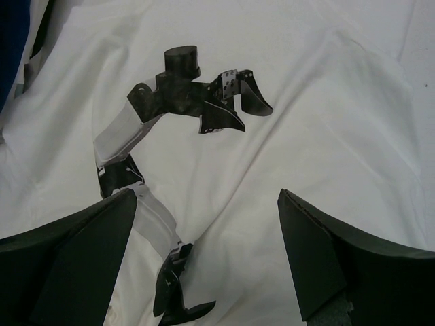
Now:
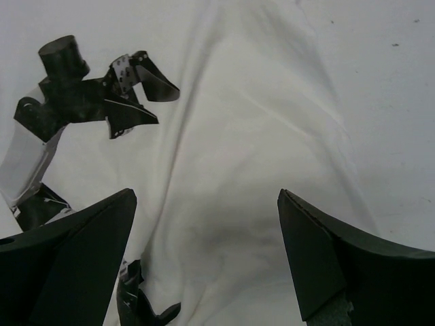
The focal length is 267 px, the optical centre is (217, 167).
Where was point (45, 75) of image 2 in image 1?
[163, 70]
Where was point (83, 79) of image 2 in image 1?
[192, 80]
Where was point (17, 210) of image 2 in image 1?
[103, 170]
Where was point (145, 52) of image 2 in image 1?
[251, 72]
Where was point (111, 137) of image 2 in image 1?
[200, 132]
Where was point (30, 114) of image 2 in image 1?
[140, 97]
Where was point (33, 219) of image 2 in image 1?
[113, 181]
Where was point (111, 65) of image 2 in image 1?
[220, 75]
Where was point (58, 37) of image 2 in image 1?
[184, 44]
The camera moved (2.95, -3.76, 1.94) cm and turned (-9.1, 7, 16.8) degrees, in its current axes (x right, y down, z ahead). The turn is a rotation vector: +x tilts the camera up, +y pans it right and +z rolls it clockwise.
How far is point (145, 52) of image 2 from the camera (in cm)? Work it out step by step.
In image 1: (251, 72)
Lens distortion: small
Without the rotation = (251, 72) rotated by (9.1, -7, -16.8) degrees = (182, 20)
Shift in x = 182 - 145 = 37 px
Pixels from centre = 182 - 217 = -35 px
Depth = (focal length * move right - pixels from centre * move ahead) / shift = (267 * 2.95 - (-35) * 1.94) / 37 = (787.65 - (-67.9)) / 37 = 855.55 / 37 = 23.1 cm
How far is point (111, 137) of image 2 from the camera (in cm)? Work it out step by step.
In image 1: (200, 132)
Lens distortion: small
Without the rotation = (200, 132) rotated by (9.1, -7, -16.8) degrees = (150, 99)
Shift in x = 150 - 111 = 39 px
Pixels from centre = 150 - 217 = -67 px
Depth = (focal length * move right - pixels from centre * move ahead) / shift = (267 * 2.95 - (-67) * 1.94) / 39 = (787.65 - (-129.98)) / 39 = 917.63 / 39 = 23.5 cm
